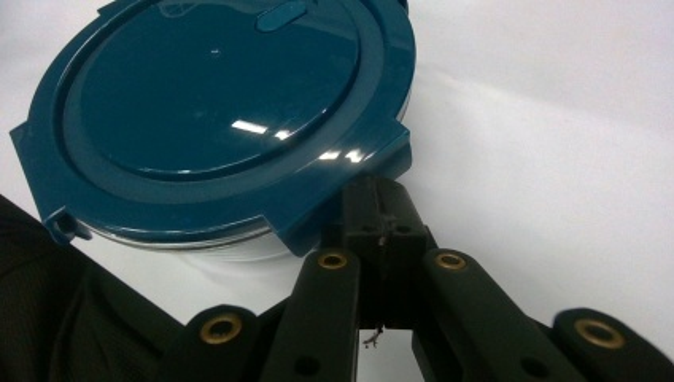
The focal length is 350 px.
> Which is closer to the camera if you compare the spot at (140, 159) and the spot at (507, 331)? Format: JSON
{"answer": "spot at (507, 331)"}
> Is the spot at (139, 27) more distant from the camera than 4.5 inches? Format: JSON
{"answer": true}
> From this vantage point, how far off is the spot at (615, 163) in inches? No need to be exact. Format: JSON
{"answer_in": 7}
